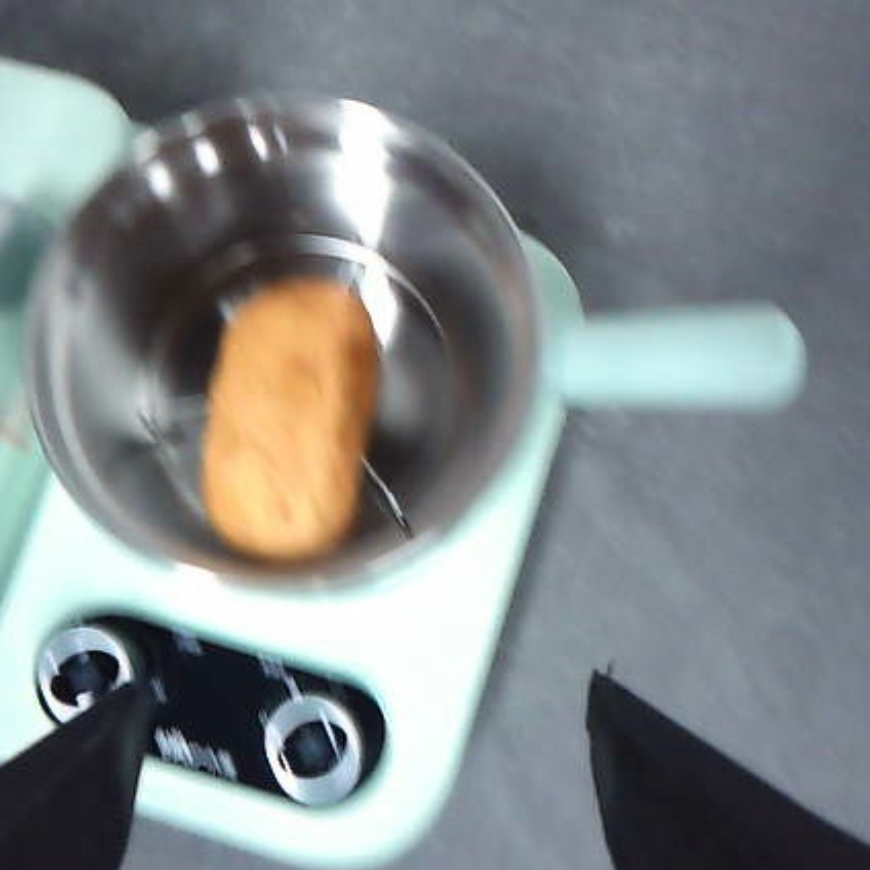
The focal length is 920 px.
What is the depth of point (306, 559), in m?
0.272
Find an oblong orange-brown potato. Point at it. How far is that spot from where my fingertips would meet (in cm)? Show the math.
Where the fingertips would meet: pixel (368, 711), depth ≈ 12.3 cm
Oblong orange-brown potato: pixel (292, 388), depth ≈ 27.3 cm
Forward = object depth − fingertip depth = 27.3 − 12.3 = 15.0 cm
Right of the fingertips ≈ -2.1 cm
Down from the fingertips ≈ -5.9 cm
Total distance = √(forward² + right² + down²) = √(15.0² + (-2.1)² + (-5.9)²) = 16.3 cm
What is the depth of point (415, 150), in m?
0.270
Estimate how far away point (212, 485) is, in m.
0.280
